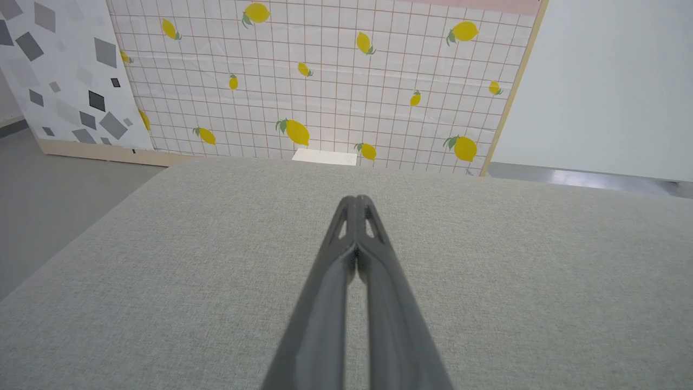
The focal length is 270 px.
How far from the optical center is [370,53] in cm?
79.0

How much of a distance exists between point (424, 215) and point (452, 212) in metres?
0.04

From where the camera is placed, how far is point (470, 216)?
0.33 m

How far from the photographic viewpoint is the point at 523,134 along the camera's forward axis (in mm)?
1057

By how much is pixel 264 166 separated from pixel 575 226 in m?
0.45

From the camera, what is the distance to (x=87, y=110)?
970 mm

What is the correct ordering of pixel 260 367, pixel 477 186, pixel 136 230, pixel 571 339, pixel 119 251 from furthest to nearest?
pixel 477 186 → pixel 136 230 → pixel 119 251 → pixel 571 339 → pixel 260 367

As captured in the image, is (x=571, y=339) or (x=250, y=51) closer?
(x=571, y=339)

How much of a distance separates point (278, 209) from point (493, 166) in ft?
3.63

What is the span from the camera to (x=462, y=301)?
0.23 metres

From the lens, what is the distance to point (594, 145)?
3.462ft

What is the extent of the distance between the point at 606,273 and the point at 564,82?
985 mm

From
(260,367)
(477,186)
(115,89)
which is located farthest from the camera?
(115,89)

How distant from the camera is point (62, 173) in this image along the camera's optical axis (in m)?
1.03

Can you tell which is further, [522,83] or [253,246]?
[522,83]

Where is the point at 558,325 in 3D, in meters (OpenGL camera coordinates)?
(0.176, -0.116, -0.209)

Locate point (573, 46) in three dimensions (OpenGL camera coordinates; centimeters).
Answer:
(78.9, 47.9, -87.5)

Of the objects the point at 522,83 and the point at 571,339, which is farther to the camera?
the point at 522,83

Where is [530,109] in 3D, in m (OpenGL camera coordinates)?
(0.715, 0.292, -1.001)

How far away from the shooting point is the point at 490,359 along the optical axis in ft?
0.62

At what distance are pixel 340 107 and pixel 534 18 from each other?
1.975 feet

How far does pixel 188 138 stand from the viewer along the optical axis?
1.00 metres

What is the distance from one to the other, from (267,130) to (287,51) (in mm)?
278
